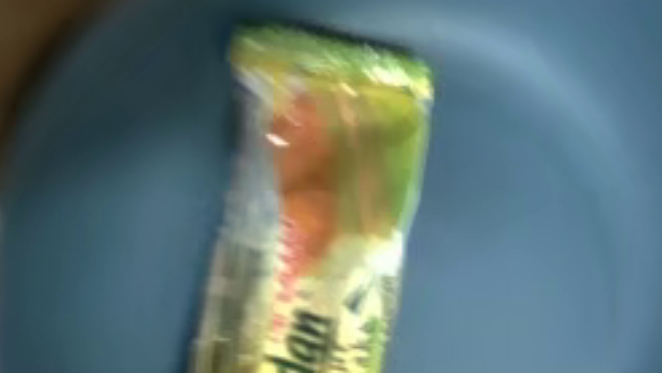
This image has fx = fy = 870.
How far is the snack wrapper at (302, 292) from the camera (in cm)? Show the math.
Real size ≈ 4.9 cm
Edges: (209, 278), (394, 306)
Size in pixels = √((394 - 209)² + (306 - 278)²) = 187 px
Distance from the camera = focal length · real size / size in pixels = 870 · 4.9 / 187 = 22.8 cm
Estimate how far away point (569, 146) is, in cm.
24.5
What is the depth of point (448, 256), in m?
0.24
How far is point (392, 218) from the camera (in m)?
0.23
